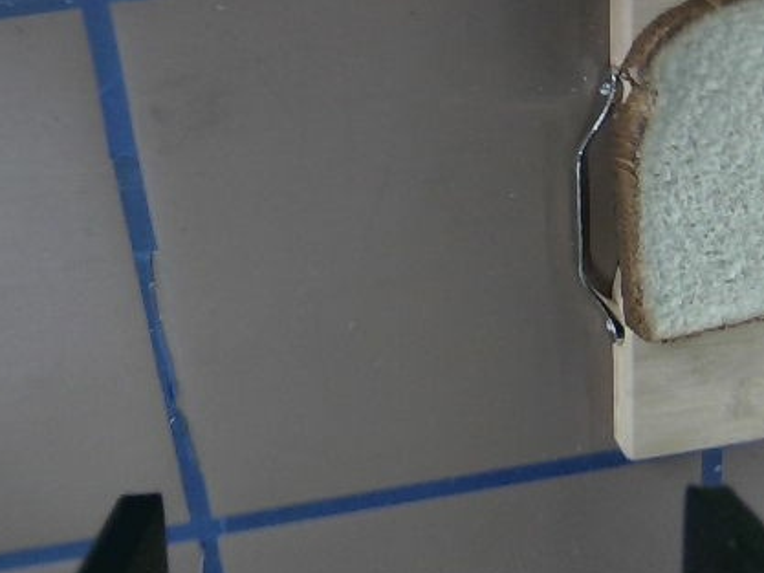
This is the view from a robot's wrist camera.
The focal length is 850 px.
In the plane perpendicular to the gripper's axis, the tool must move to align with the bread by 5.3 inches right and 2.9 inches up.
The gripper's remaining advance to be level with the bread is 6.4 inches.
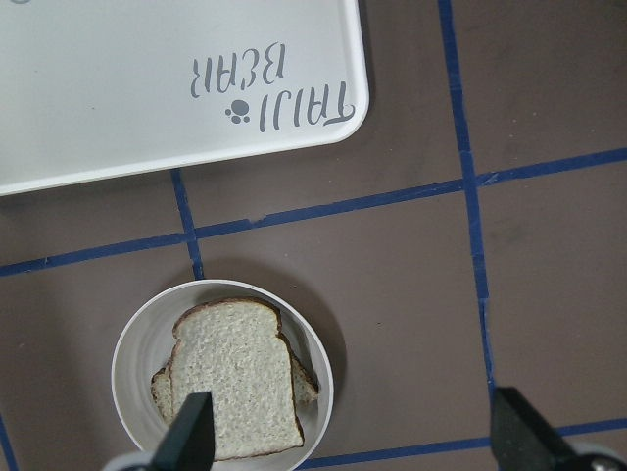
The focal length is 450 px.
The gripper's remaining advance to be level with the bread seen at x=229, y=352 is 8.5 inches.
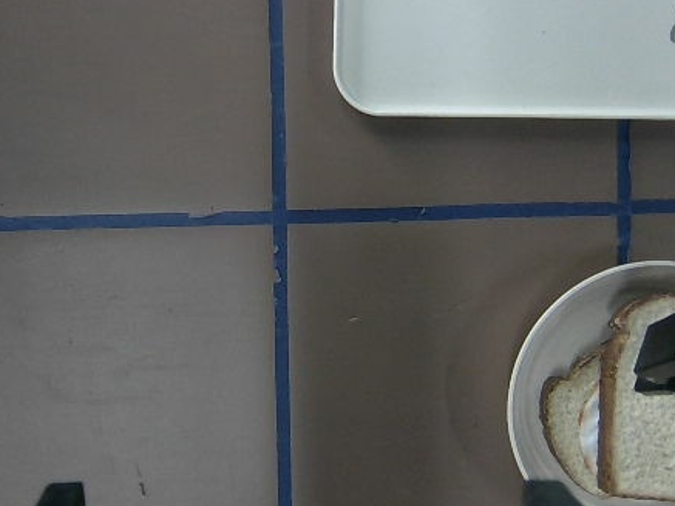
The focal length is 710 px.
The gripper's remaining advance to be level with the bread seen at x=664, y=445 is 11.4 inches.
